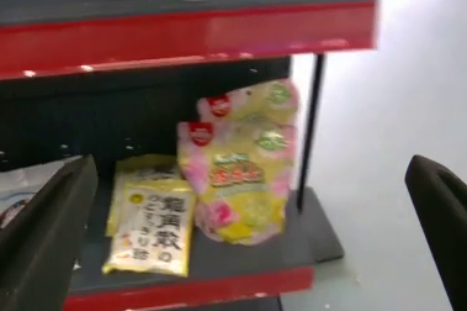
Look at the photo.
(1) Grasp planning: width of the yellow packet located at (152, 240)?
A: 0.120 metres
B: 0.062 metres
C: 0.232 metres
Solution: A: 0.120 metres
(2) Depth reading at the yellow packet located at (152, 240)?
A: 0.650 metres
B: 1.323 metres
Solution: A: 0.650 metres
